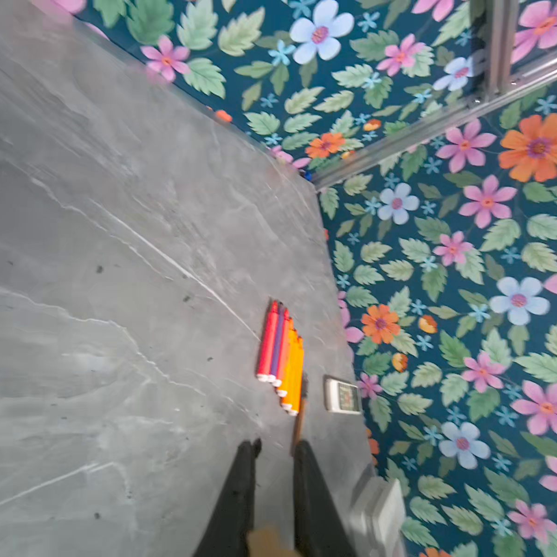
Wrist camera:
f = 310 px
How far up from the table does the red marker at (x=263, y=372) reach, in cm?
1.5

